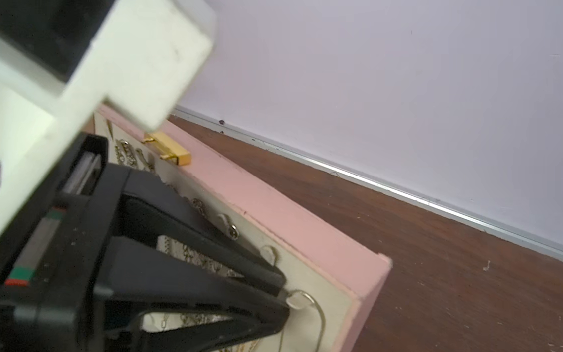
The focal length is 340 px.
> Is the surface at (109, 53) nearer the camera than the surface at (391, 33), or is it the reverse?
The surface at (109, 53).
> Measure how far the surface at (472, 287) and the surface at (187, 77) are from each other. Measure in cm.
Approximately 44.1 centimetres.
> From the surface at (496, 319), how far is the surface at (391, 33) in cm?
Approximately 34.1 centimetres.
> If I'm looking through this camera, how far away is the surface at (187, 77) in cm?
Approximately 9.2 centimetres.
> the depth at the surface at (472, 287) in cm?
Approximately 41.7 centimetres.
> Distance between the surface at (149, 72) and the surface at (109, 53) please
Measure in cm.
Approximately 1.0 centimetres.
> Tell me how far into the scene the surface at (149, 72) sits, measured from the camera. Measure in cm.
Approximately 8.9 centimetres.
